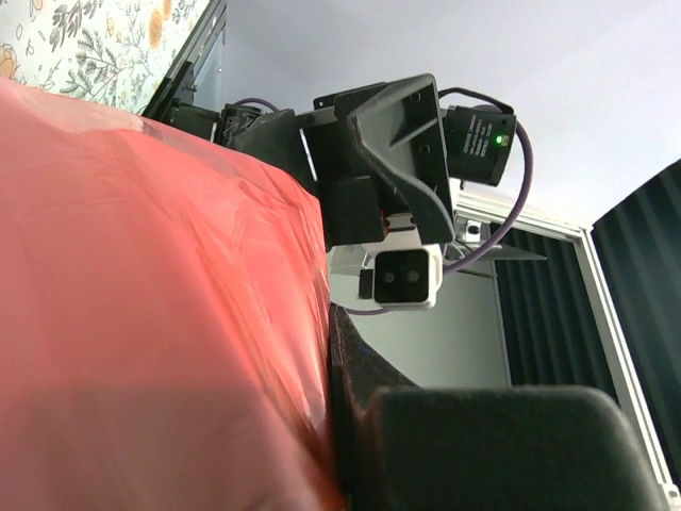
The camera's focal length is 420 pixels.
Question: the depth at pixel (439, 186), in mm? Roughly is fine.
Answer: around 255 mm

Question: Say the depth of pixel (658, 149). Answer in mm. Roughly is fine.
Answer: around 842 mm

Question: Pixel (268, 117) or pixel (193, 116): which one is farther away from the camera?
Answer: pixel (193, 116)

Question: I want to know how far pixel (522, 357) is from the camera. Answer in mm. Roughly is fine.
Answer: around 2826 mm

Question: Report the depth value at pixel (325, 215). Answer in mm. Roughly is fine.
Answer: around 297 mm

